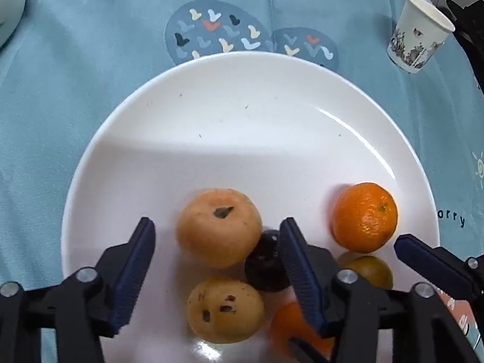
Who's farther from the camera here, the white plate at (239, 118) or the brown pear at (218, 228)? The white plate is farther.
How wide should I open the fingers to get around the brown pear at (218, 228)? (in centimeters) My estimate is 4 centimeters.
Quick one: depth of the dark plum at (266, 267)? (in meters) Roughly 0.13 meters.
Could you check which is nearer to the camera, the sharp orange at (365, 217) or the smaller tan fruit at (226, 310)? The smaller tan fruit is closest.
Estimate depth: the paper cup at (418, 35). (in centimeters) I'd say 23 centimeters.
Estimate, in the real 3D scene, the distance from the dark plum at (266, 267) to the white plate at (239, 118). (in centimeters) It's about 10 centimeters.
